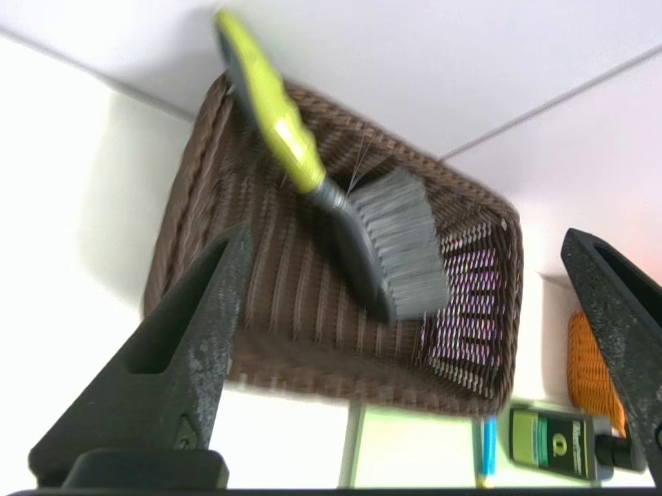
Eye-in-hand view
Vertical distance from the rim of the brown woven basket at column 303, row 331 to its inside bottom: 10.0 cm
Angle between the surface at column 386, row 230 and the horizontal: 31°
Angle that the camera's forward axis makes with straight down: 32°
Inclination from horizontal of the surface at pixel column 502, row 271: 78°
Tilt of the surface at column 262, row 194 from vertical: 86°
